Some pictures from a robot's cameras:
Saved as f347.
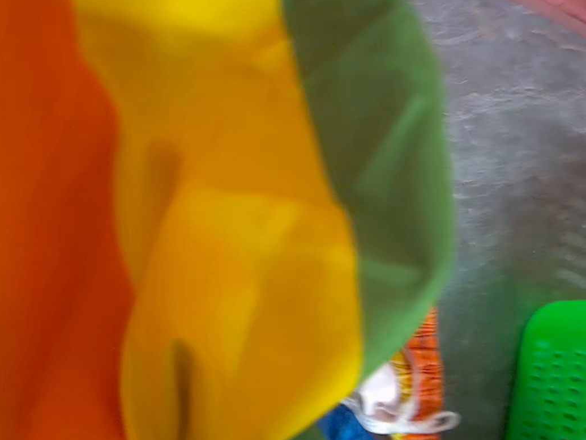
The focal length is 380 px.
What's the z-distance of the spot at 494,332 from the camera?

The camera is 32.3 cm from the spot at 494,332.

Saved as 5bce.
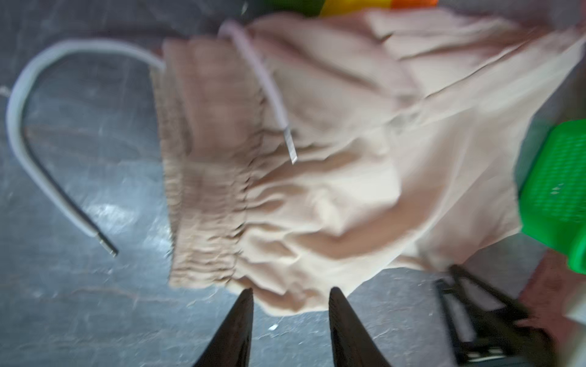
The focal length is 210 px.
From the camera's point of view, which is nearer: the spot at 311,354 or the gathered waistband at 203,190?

The gathered waistband at 203,190 is closest.

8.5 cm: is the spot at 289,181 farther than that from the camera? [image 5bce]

yep

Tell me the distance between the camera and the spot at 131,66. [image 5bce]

That's 12.9 cm.

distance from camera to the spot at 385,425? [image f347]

Roughly 22.4 cm.

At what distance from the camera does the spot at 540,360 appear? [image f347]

The camera is 31.6 cm from the spot at 540,360.

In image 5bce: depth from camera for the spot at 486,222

Roughly 30.9 cm.

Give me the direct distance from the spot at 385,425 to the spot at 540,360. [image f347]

approx 15.1 cm

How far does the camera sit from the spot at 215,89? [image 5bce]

I'd say 12.4 cm.

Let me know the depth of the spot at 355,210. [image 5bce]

Somewhere near 18.8 cm.

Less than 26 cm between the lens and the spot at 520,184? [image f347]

nope

